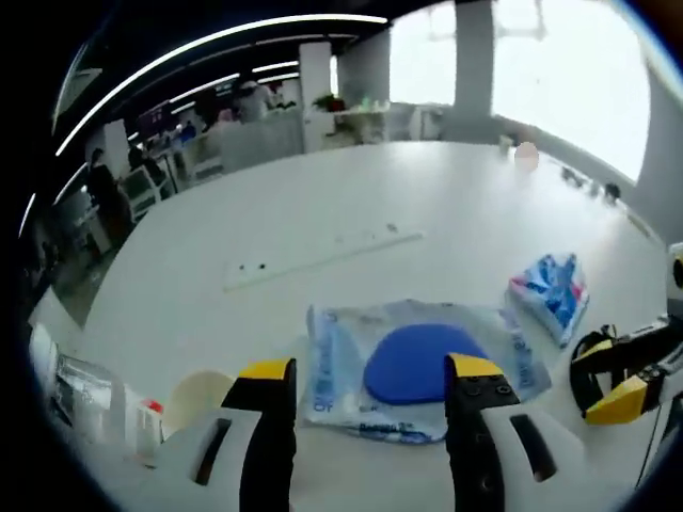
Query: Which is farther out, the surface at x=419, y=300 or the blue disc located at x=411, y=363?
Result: The surface at x=419, y=300 is the farther one.
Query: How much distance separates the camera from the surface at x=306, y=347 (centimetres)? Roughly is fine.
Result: 20 centimetres, roughly.
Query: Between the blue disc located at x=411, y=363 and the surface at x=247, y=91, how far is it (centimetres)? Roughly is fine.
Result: Straight line: 259 centimetres.
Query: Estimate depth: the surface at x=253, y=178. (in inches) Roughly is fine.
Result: Maybe 23 inches.
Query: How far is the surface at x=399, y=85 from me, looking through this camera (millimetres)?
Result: Approximately 2903 millimetres.
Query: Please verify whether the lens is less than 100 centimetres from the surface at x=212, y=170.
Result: Nope.
